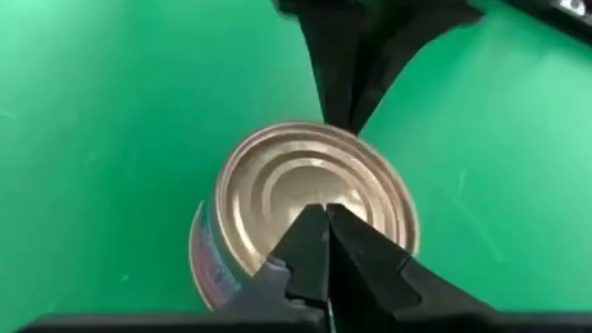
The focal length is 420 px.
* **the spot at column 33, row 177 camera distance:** 0.173 m
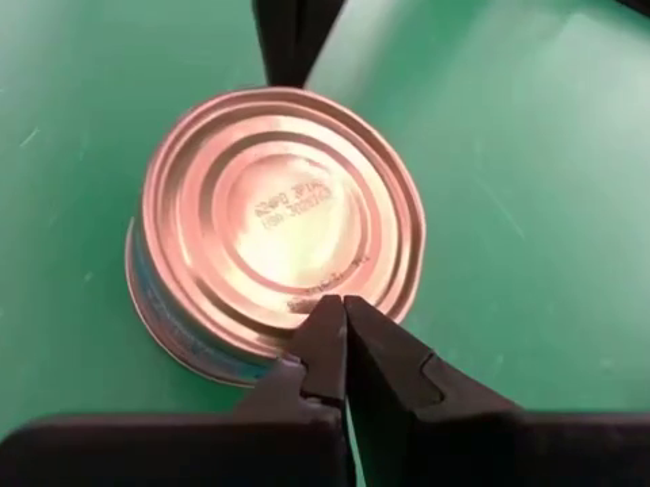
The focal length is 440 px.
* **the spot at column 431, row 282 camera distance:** 0.156 m
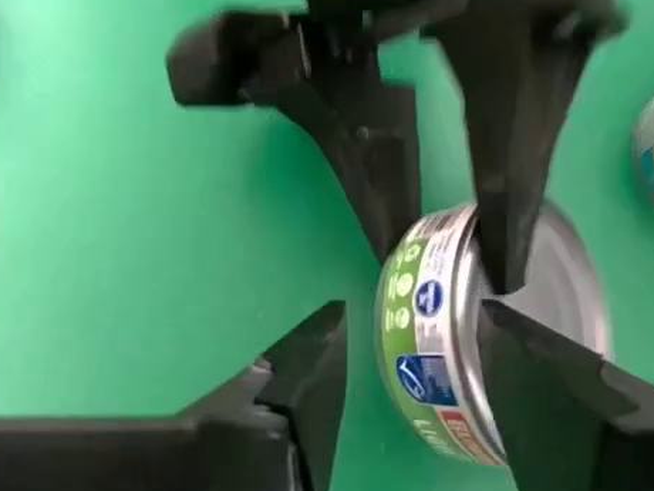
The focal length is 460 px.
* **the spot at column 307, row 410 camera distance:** 0.067 m
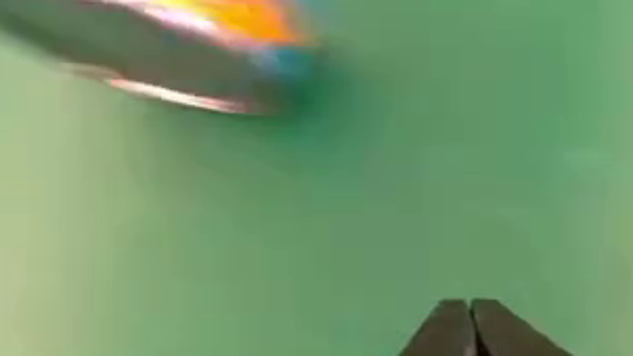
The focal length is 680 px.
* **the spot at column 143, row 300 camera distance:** 0.215 m
